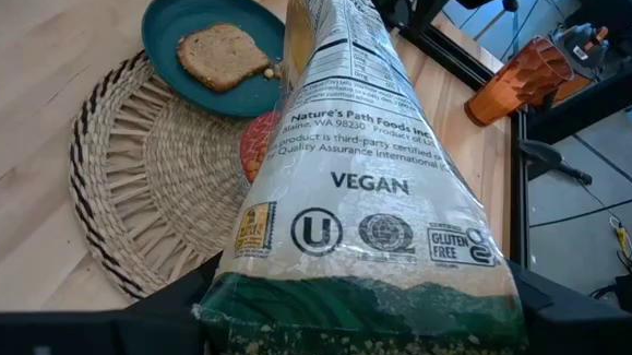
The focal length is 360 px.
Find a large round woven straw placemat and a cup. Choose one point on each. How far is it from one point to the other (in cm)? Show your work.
Large round woven straw placemat: pixel (158, 182), depth ≈ 34.3 cm
Cup: pixel (536, 71), depth ≈ 56.7 cm
Offset across the image ≈ 53.8 cm
Depth offset = 56.7 − 34.3 = 22.4 cm
Straight-line distance = √(offset across the image² + depth offset²) = √(53.8² + 22.4²) = 58.3 cm
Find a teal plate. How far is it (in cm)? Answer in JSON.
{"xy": [194, 6], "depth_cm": 43.5}
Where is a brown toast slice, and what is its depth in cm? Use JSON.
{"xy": [218, 54], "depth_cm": 42.6}
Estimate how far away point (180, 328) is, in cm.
4.5
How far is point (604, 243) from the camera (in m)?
2.34
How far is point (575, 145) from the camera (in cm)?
279.4
